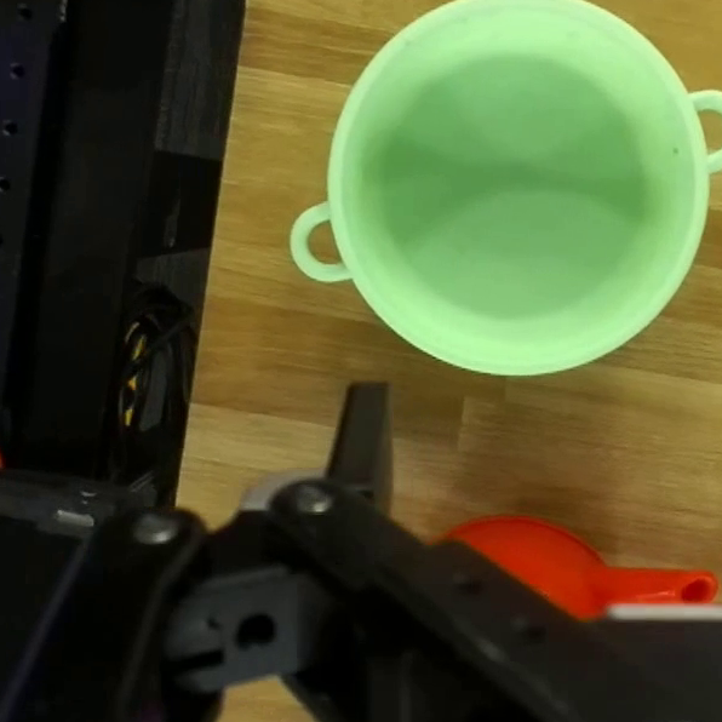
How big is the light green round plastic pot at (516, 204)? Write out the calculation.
True size ≈ 15.5 cm
Edges: (432, 355), (604, 11)
Size in the image = sqrt((604 - 432)^2 + (355 - 11)^2) = 385 px
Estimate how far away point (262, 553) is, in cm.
11.2
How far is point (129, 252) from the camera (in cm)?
41.1
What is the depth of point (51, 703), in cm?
8.1
